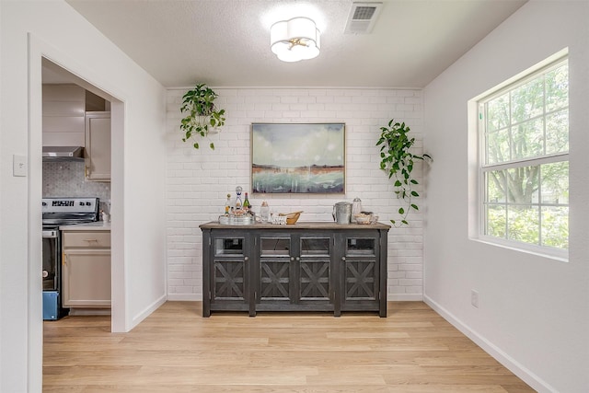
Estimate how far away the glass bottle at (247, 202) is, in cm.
366.8
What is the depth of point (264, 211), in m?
3.619
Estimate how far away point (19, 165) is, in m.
1.754
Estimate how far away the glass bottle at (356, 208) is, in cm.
369.1
